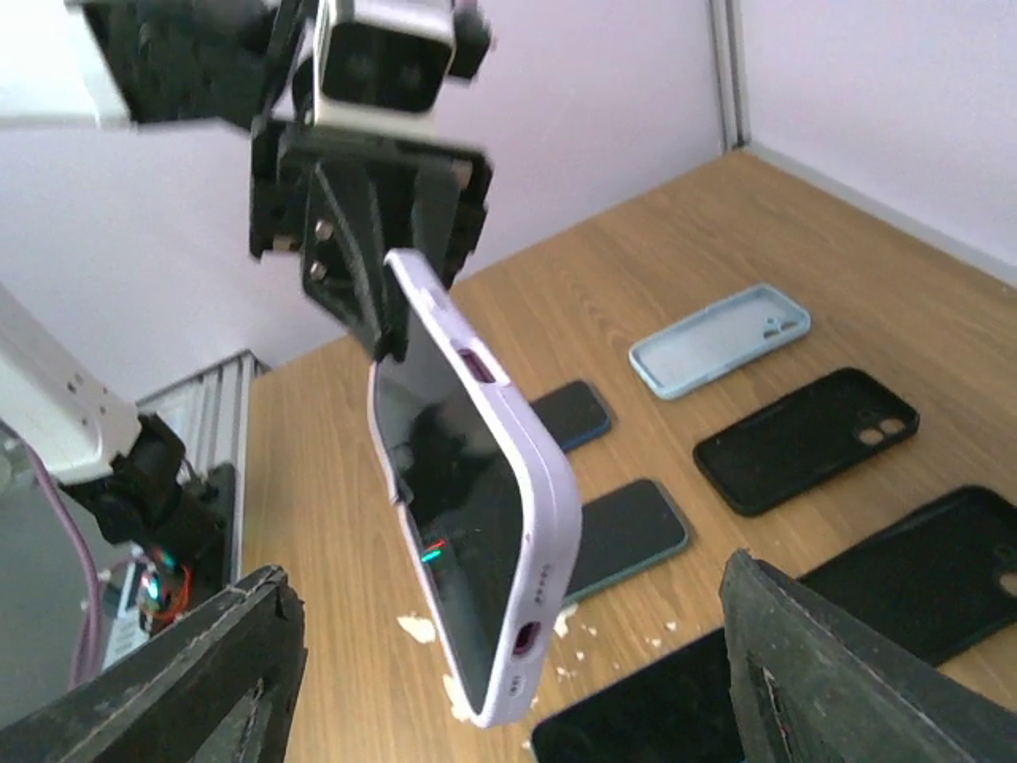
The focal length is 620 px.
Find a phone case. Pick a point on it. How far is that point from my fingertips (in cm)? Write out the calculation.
Where the fingertips would meet: at (514, 597), depth ~ 9.6 cm
Phone case: at (754, 321), depth ~ 56.4 cm
Ahead = object depth - fingertip depth = 56.4 - 9.6 = 46.8 cm
Right of the fingertips ~ 22.0 cm
Down from the fingertips ~ -8.9 cm
Total distance = sqrt(ahead**2 + right**2 + down**2) = sqrt(46.8**2 + 22.0**2 + (-8.9)**2) = 52.5 cm
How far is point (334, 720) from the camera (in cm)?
43.2
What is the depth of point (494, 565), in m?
0.130
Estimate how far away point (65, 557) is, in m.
0.659
